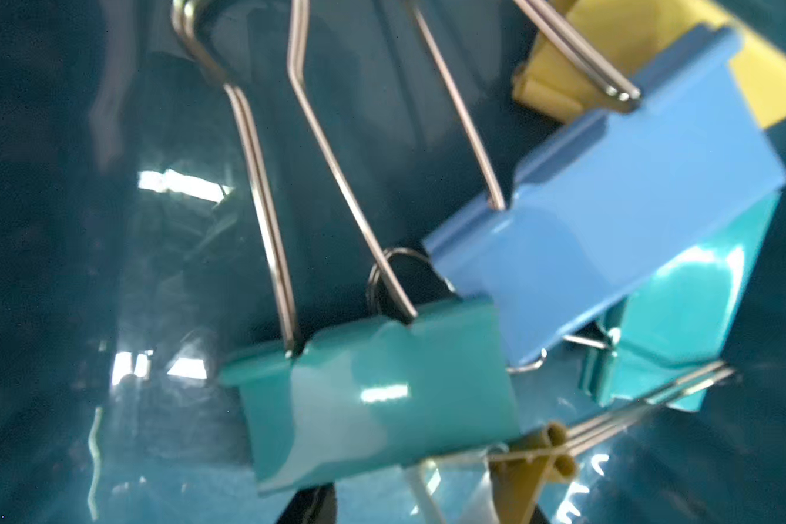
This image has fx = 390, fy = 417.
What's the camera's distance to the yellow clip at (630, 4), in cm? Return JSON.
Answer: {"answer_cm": 6.5}
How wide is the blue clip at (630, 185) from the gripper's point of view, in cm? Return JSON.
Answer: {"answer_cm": 3.1}
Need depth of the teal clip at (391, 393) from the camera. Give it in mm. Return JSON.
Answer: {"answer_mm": 76}
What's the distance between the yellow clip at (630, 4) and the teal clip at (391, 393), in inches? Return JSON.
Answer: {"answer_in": 3.0}
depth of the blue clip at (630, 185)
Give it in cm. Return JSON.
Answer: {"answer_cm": 6.9}
